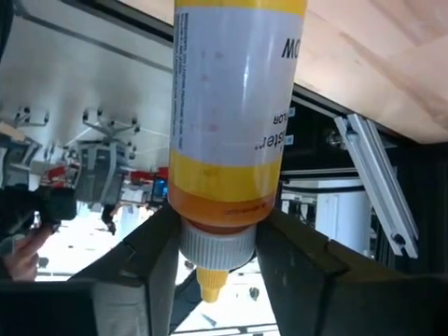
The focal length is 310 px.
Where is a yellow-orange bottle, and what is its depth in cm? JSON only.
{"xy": [237, 35], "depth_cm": 6.9}
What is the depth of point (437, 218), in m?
0.265
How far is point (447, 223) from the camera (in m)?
0.264
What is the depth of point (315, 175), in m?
0.408
